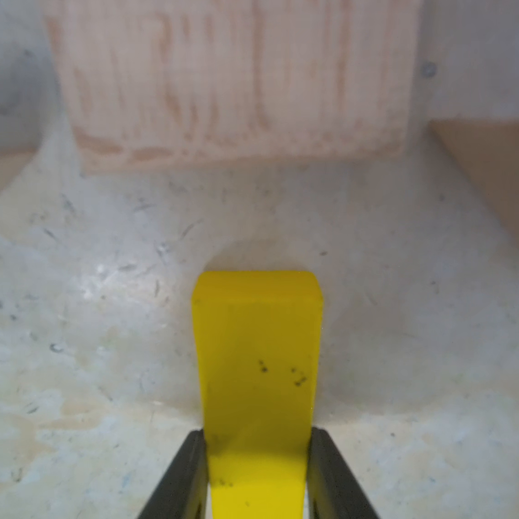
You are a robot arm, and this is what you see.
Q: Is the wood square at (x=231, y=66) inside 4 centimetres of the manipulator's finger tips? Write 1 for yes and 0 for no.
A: 0
